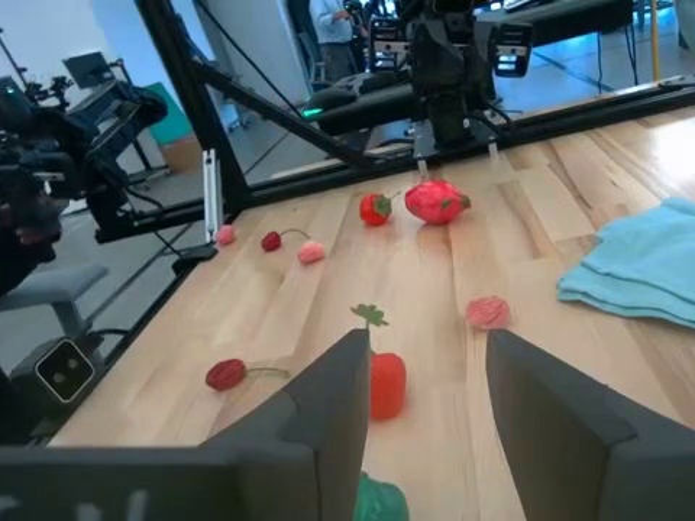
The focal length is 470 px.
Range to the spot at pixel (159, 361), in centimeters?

45.3

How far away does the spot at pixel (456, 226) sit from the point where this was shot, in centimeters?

51.0

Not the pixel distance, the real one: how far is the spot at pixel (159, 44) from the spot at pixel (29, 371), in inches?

19.1

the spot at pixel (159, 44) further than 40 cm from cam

Yes

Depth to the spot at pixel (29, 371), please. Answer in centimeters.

39.8

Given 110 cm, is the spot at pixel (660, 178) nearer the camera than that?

Yes

